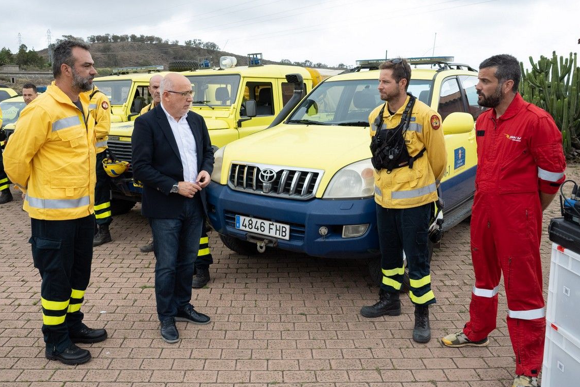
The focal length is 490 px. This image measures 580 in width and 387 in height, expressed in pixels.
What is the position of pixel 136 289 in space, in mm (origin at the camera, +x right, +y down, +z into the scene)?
(-1497, 938, 4718)

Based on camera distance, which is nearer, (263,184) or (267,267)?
(263,184)

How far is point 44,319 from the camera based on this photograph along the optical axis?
11.1ft

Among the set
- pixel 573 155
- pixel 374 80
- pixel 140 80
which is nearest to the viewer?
pixel 374 80

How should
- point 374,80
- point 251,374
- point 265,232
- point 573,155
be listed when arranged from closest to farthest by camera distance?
point 251,374 → point 265,232 → point 374,80 → point 573,155

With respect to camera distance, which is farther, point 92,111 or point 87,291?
point 87,291

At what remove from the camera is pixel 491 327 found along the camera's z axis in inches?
141

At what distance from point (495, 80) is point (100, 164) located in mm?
4422

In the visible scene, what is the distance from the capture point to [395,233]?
3802mm

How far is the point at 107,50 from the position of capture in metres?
63.2

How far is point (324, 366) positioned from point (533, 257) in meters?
1.55

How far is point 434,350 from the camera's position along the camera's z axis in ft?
12.0

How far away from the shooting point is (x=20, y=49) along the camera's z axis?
45.1 m

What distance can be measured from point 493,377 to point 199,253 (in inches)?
107

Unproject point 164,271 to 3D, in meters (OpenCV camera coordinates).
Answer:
(-0.96, 0.59, 3.71)

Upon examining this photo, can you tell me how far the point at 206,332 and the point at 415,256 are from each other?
1738mm

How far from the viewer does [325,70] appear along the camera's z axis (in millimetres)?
8748

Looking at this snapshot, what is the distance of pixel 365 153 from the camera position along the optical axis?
4164 mm

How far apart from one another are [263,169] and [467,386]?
2.26 meters

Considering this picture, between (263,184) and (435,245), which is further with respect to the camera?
(435,245)

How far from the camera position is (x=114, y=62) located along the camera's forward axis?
51.2 m

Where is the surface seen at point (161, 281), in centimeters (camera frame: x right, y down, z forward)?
(-99, 67, 372)

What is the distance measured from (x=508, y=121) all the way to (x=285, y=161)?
70.1 inches
